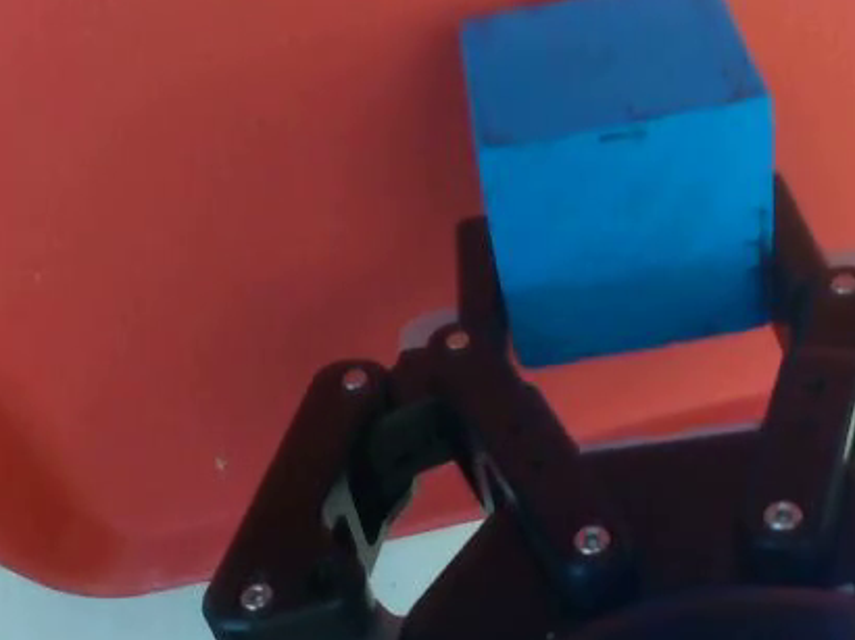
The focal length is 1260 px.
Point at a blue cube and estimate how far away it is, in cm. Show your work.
Location: (614, 157)
Endpoints: (483, 197), (772, 142)
Apparent size = √((772 - 483)² + (197 - 142)²) = 294 px
Physical size ≈ 4.5 cm
Distance from the camera = focal length × physical size / apparent size = 1260 × 4.5 / 294 = 19.3 cm
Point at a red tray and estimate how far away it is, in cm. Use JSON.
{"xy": [92, 213], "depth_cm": 30.0}
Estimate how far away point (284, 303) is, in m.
0.32
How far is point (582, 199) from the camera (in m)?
0.20
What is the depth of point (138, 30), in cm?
27.1
